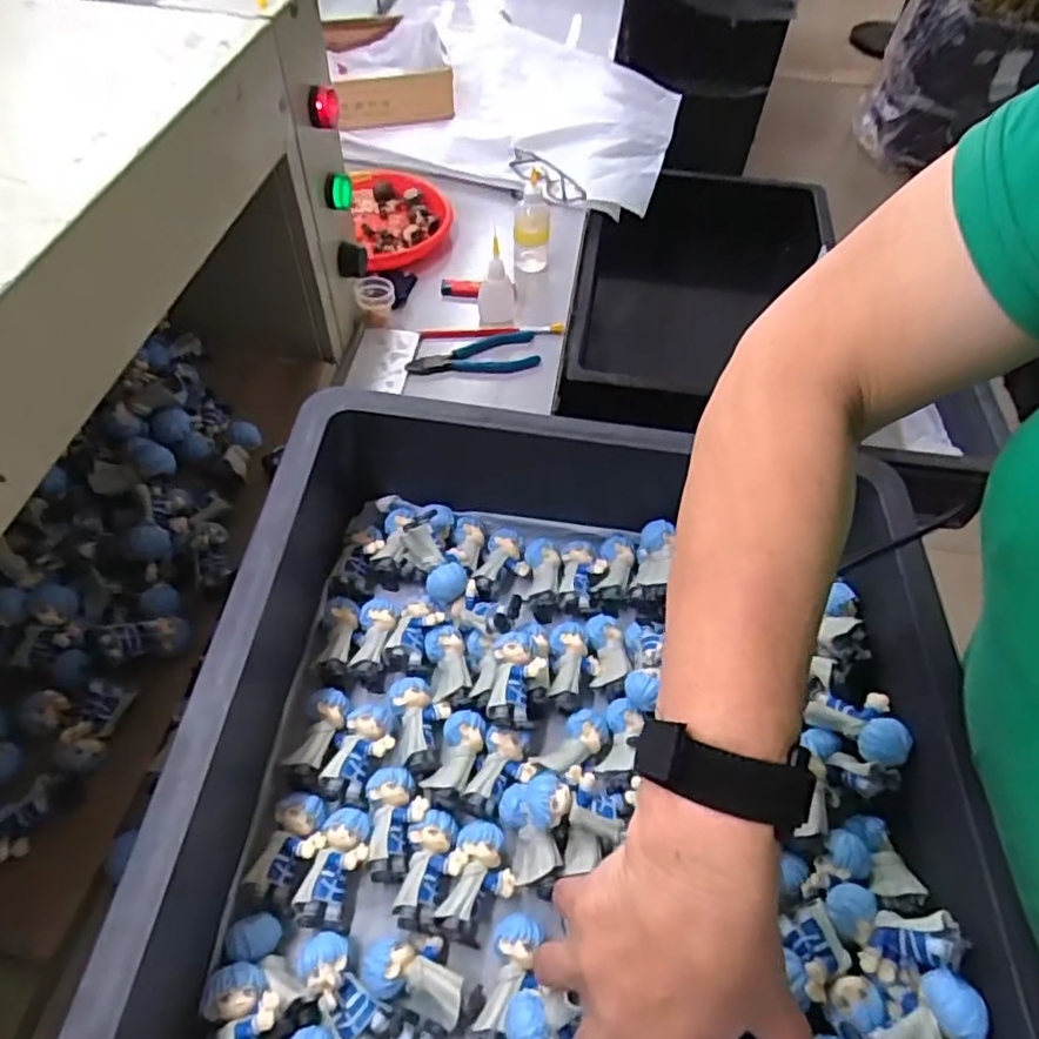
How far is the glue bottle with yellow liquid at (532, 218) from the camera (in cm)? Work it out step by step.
Edges: (533, 163), (532, 274)
Actual span parallel to the image plane ≈ 12.0 cm
Span in the image = √((533 − 532)² + (274 − 163)²) = 111 px
Focal length ≈ 690 px
Depth = focal length × actual span ÷ span in the image = 690 × 12.0 ÷ 111 = 74.6 cm
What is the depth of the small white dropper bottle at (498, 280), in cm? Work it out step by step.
Edges: (496, 233), (495, 328)
Actual span parallel to the image plane ≈ 9.6 cm
Span in the image = √((496 − 495)² + (328 − 233)²) = 95 px
Depth = focal length × actual span ÷ span in the image = 690 × 9.6 ÷ 95 = 69.7 cm
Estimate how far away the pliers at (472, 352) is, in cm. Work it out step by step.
Edges: (408, 373), (537, 355)
Actual span parallel to the image plane ≈ 13.0 cm
Span in the image = √((537 − 408)² + (373 − 355)²) = 130 px
Depth = focal length × actual span ÷ span in the image = 690 × 13.0 ÷ 130 = 69.0 cm
